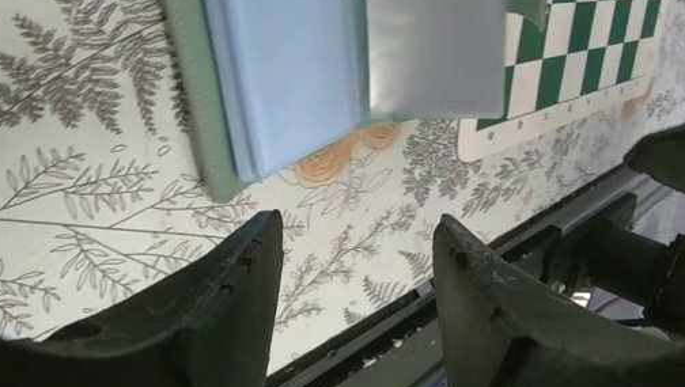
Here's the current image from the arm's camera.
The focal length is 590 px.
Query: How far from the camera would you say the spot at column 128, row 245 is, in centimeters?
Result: approximately 21.4 centimeters
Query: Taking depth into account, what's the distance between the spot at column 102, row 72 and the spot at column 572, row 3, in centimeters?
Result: approximately 33.1 centimeters
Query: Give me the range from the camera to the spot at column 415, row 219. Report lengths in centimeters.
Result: approximately 34.2 centimeters
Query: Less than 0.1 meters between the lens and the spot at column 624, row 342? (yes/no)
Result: yes
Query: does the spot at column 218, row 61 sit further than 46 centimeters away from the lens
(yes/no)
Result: no
